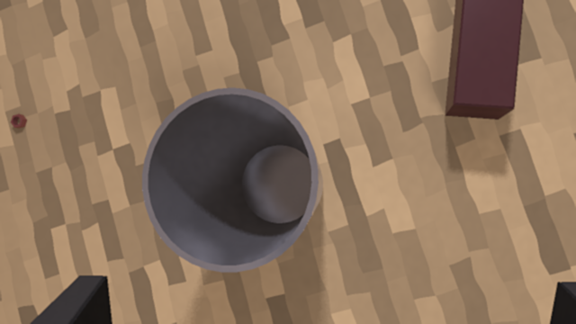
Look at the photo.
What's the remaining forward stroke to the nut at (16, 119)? 26.7 centimetres
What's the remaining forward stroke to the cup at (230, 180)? 19.9 centimetres
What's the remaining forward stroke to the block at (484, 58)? 17.7 centimetres
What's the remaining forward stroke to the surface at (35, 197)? 24.4 centimetres
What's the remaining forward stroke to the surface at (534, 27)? 21.8 centimetres
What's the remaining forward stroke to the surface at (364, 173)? 20.6 centimetres
